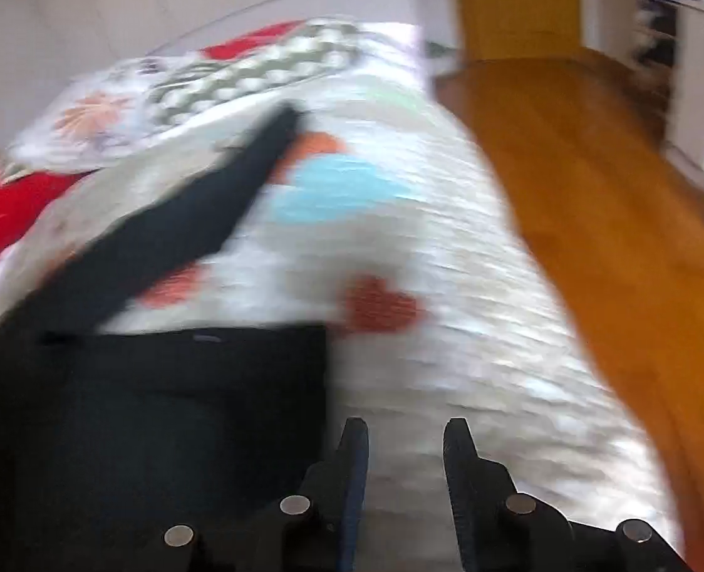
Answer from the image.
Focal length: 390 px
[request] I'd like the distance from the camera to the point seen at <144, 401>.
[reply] approximately 19.1 centimetres
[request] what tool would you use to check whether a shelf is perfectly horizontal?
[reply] a spirit level
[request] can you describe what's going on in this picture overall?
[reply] a two-fingered gripper is held over a bed with a light, colourfully patterned cover, and some dark fabric-like material is lying on the left side. there are patterned and red items toward the far end of the bed. a shiny orange-brown floor runs along the right, leading to a yellowish-brown panel that may be a door.
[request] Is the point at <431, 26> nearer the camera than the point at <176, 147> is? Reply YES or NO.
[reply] NO
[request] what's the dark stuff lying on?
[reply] a bed with a patterned cover
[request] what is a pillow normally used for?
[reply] it supports your head while you rest or sleep.
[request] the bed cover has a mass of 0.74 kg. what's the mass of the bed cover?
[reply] 0.74 kg
